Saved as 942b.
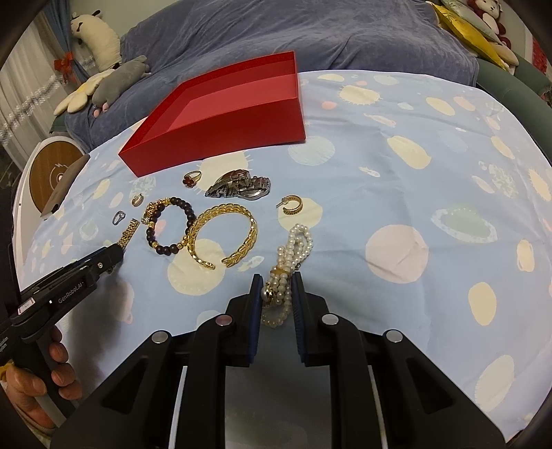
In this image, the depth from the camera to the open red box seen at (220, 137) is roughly twenty centimetres.
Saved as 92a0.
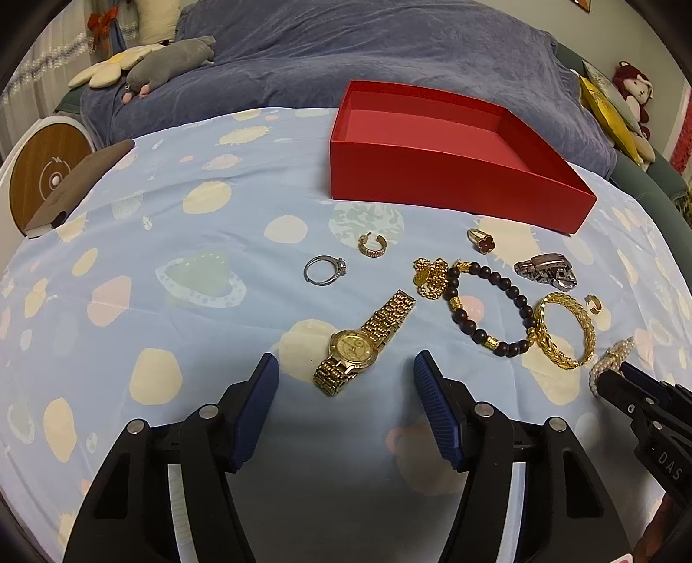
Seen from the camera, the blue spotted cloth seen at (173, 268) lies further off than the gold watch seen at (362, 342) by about three centimetres.
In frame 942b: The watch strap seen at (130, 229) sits twenty centimetres from the camera.
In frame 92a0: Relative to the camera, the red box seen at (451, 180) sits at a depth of eighteen centimetres.
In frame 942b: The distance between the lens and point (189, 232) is seventeen centimetres.
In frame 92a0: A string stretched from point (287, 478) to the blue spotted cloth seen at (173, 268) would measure fifteen centimetres.
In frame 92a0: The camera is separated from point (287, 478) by nine centimetres.
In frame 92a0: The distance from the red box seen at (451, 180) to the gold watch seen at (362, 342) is thirteen centimetres.
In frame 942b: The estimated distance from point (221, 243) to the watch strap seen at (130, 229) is thirteen centimetres.
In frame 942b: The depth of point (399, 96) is twenty-four centimetres.
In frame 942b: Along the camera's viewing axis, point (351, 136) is twenty centimetres out.
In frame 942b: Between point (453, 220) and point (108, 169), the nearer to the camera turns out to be point (453, 220).
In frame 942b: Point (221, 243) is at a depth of sixteen centimetres.
